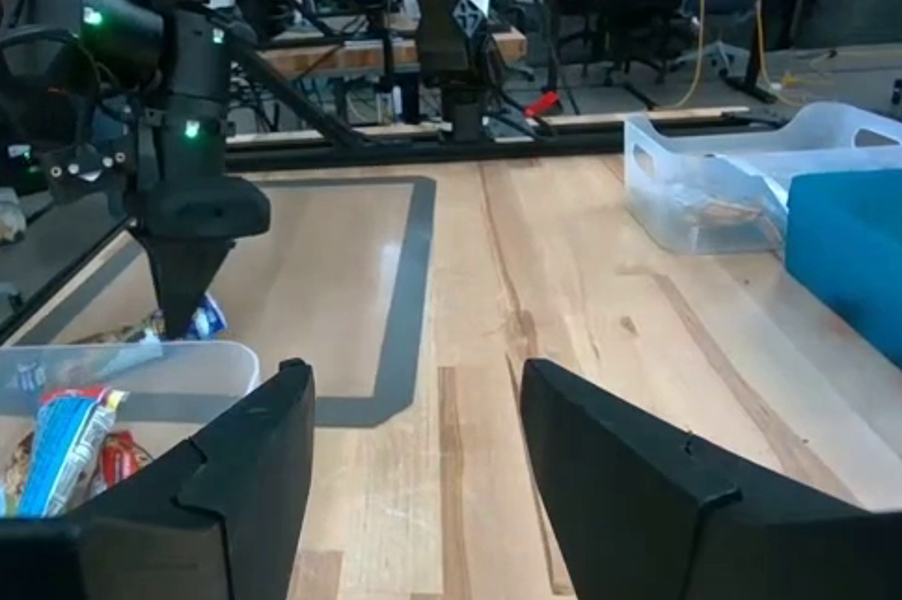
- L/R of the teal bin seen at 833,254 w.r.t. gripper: Right
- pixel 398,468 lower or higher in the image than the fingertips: Lower
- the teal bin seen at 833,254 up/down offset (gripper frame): Down 2.3 inches
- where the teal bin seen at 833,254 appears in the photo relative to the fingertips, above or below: Above
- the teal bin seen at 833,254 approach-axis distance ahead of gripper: 10.8 inches
